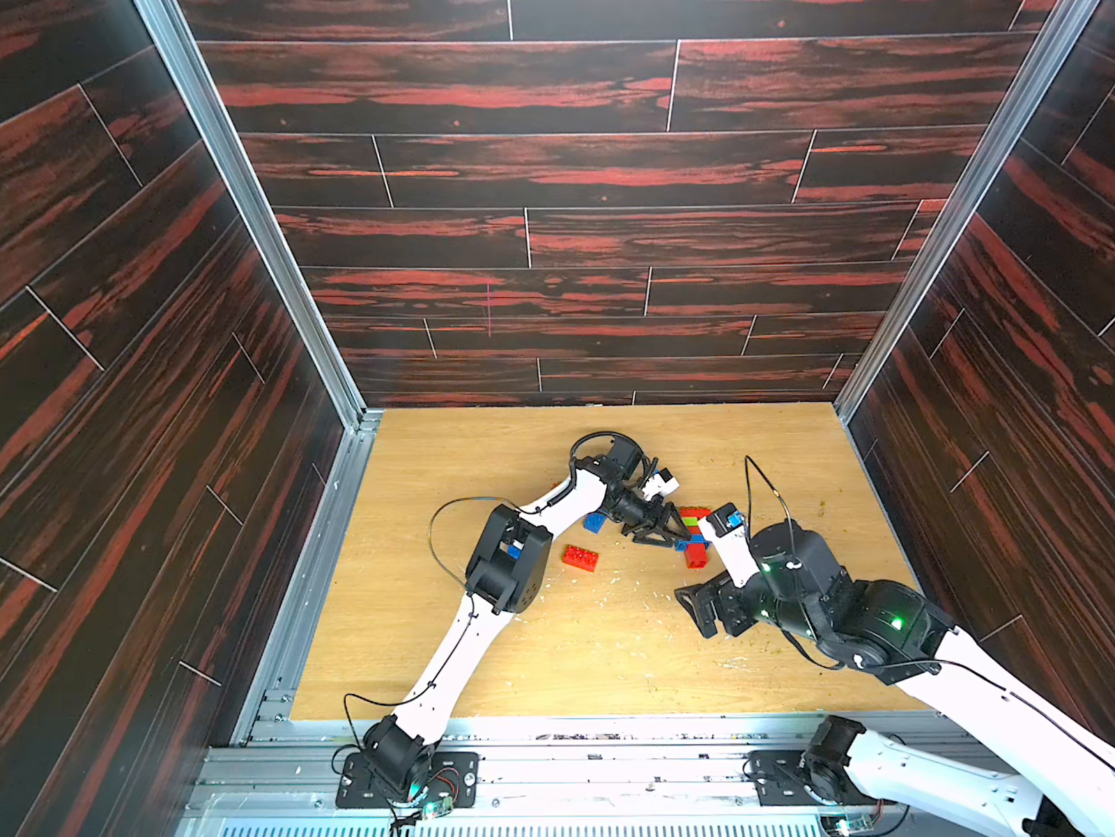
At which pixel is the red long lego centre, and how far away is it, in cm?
(574, 556), 96.7 cm
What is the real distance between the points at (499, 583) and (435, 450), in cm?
55.7
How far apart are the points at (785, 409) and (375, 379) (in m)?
0.979
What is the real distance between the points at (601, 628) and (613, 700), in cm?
11.9
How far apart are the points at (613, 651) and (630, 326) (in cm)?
63.7
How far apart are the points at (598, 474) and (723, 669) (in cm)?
39.1
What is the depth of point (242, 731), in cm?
84.6
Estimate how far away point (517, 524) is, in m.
0.711
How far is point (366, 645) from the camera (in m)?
0.891
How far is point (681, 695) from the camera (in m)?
0.834
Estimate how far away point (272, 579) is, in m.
0.946
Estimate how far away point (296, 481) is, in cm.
101.1
